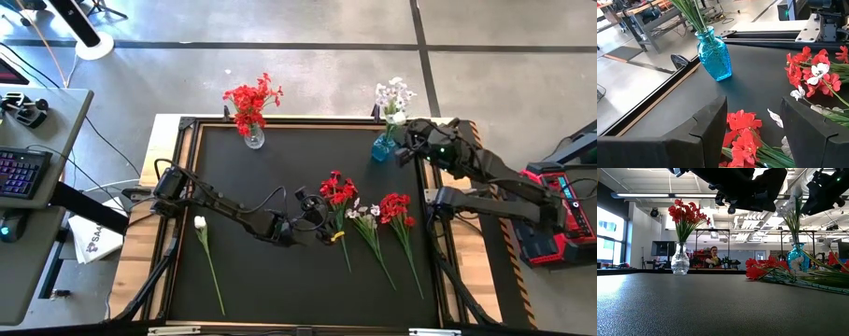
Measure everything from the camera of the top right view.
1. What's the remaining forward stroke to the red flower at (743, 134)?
94 millimeters along the approach axis.
